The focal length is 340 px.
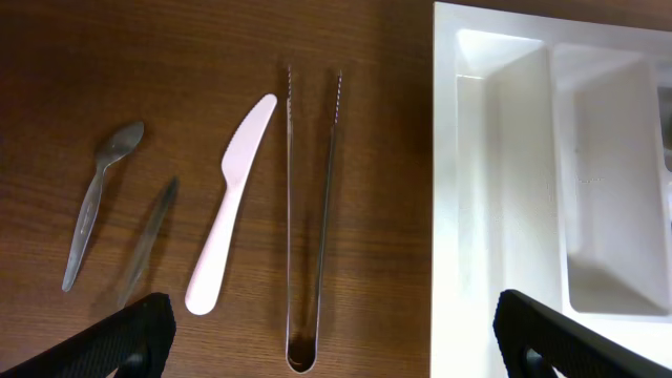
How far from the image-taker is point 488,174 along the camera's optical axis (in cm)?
28.4

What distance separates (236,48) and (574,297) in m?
0.327

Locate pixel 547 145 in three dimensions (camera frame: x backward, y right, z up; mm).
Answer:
(-245, 152, 32)

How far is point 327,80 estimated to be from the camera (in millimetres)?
284

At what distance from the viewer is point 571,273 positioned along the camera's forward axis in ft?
0.905

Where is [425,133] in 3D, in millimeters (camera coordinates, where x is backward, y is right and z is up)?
(-285, 74, 47)

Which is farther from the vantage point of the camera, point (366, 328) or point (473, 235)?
point (473, 235)

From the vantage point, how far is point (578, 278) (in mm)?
275

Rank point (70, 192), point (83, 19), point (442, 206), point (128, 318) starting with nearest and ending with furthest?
point (128, 318), point (442, 206), point (70, 192), point (83, 19)

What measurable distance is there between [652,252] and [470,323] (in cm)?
14.0

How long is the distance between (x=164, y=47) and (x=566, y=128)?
34.8 centimetres

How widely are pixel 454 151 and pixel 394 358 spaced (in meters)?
0.156

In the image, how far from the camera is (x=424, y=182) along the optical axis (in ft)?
0.909

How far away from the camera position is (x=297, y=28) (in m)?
0.289

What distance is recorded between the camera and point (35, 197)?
243 mm

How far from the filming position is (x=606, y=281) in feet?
0.887

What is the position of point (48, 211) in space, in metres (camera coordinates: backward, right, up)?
(-0.242, -0.207, -0.015)

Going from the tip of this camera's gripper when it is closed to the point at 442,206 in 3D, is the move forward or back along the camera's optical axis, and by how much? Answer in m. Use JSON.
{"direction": "forward", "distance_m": 0.127}

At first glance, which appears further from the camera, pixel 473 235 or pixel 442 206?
pixel 473 235

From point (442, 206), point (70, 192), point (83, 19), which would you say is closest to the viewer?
point (442, 206)

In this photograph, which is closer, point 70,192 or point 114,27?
point 70,192

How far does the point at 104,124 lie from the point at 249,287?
166mm

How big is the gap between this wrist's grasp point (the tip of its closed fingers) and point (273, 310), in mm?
167

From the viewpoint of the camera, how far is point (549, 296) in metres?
0.232

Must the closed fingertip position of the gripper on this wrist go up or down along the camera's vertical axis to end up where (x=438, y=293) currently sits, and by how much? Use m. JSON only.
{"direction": "down", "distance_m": 0.031}

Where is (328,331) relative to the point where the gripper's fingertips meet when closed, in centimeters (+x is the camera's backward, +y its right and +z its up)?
(-15.4, -0.5, -7.0)

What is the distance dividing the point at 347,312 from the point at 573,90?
10.86 inches
